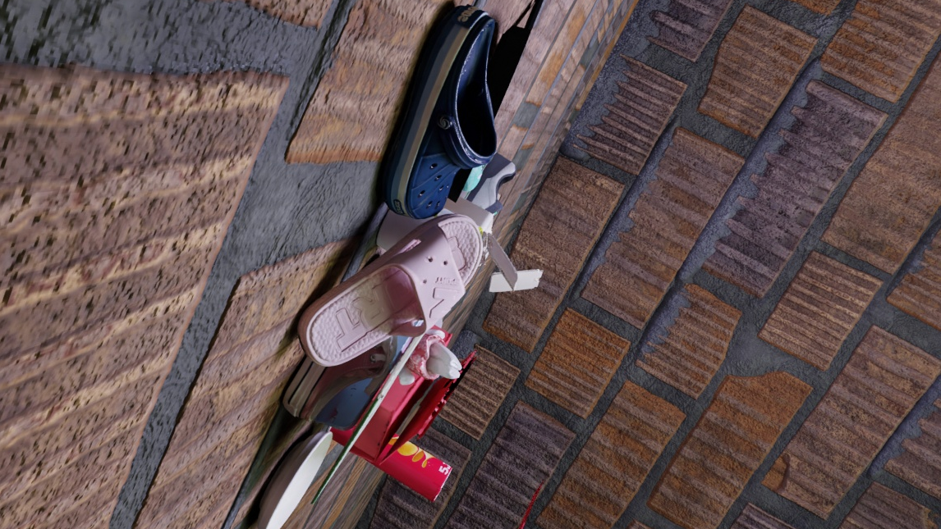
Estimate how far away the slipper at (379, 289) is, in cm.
80.5
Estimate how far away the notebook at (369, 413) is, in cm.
97.0
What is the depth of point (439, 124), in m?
0.718
